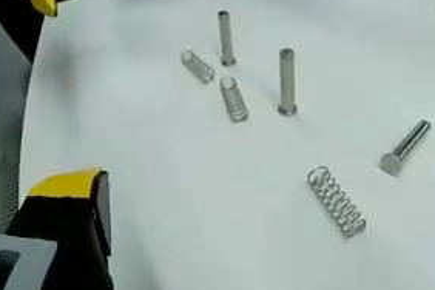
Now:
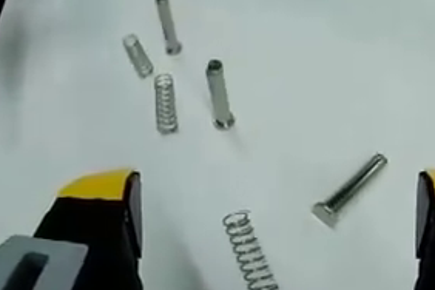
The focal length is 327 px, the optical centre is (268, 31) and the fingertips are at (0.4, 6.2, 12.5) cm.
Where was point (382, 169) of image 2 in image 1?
[427, 132]
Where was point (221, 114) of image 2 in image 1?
[286, 102]
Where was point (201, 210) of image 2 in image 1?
[280, 175]
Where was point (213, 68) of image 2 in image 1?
[285, 54]
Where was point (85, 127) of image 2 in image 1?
[154, 122]
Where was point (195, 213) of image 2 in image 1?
[275, 177]
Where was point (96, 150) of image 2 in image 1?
[166, 142]
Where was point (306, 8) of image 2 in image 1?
[336, 29]
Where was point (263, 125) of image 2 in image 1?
[320, 111]
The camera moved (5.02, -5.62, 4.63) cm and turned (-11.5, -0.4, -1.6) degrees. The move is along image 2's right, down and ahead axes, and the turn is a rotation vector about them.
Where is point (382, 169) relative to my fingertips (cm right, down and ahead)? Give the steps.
In image 1: (427, 132)
Lens distortion: noticeable, but triangulation still works here
Without the rotation = (427, 132) rotated by (11.5, 0.4, 1.6) degrees = (421, 68)
Parallax in y = 68 - 169 = -101 px
Pixels from centre = 68 - 31 = 37 px
Depth = (focal length * move down - pixels from centre * move ahead) / parallax = (327 * (-5.62) - 37 * 4.63) / (-101) = (-1837.74 - 171.31) / (-101) = -2009.05 / (-101) = 19.9 cm
Right of the camera ≈ 7.8 cm
Down from the camera ≈ 9.4 cm
From the fingertips = (right, down, depth) - fingertips = (7.8, 9.4, 19.9) - (0.4, 6.2, 12.5) = (7.4, 3.2, 7.4) cm
If I closed now, would that point be between the fingertips? no
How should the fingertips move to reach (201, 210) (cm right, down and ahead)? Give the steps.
In image 1: (280, 175)
Lens distortion: too large to triangulate
Depth ≈ 18.0 cm
Right of the camera ≈ -4.2 cm
Down from the camera ≈ 11.2 cm
From the fingertips = (right, down, depth) - fingertips = (-4.2, 11.2, 18.0) - (0.4, 6.2, 12.5) = (-4.6, 5.0, 5.5) cm
If I closed now, would that point be between the fingertips? no
